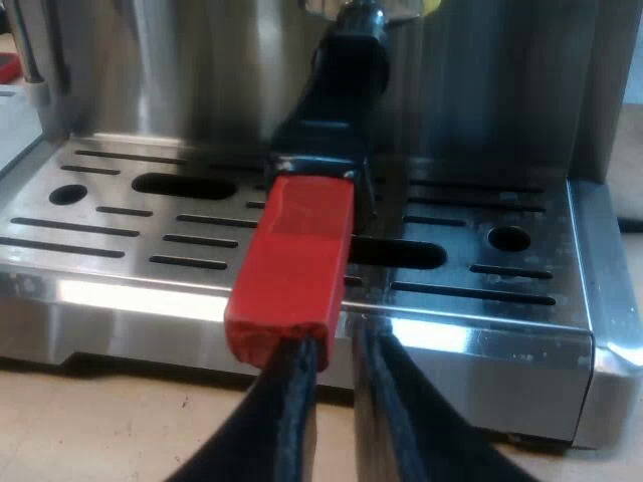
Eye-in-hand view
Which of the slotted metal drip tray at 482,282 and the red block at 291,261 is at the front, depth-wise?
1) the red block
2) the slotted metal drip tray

1

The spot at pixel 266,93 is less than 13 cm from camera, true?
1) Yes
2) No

2

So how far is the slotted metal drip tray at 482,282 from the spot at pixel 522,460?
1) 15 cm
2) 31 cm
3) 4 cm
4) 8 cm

4

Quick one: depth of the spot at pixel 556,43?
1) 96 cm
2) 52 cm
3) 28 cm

3

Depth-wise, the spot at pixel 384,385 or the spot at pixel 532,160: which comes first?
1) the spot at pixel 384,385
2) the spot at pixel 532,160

1

